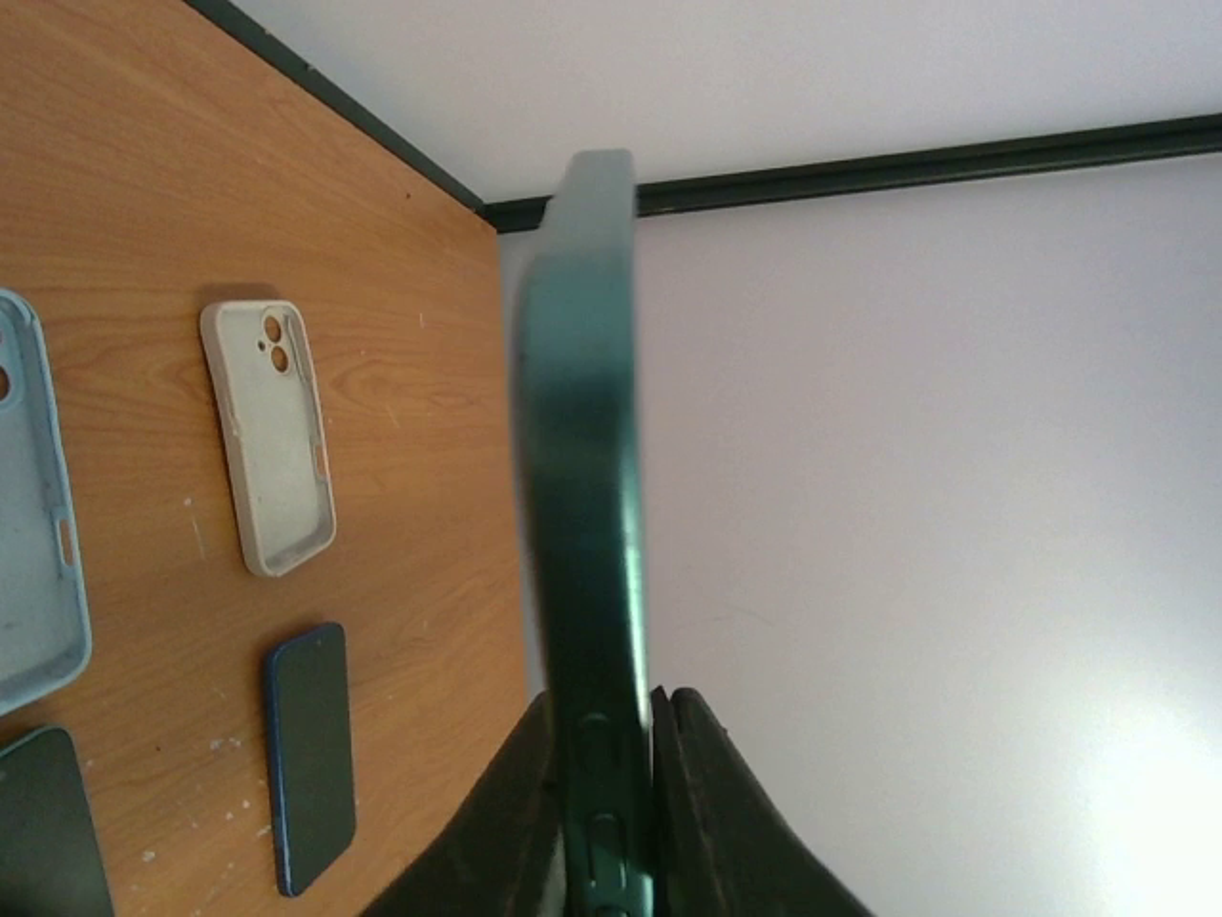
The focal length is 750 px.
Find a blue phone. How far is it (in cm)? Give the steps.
Position in the image: (310, 755)
Endpoints: (302, 632), (317, 876)
Apparent size = √((317 - 302)² + (876 - 632)²) = 244 px
Actual size ≈ 14.7 cm
Distance from the camera = focal length × actual size / apparent size = 750 × 14.7 / 244 = 45.2 cm
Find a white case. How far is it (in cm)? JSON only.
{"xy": [270, 436], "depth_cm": 42.5}
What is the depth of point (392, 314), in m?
0.585
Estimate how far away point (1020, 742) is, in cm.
79.6
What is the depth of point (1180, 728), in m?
0.760
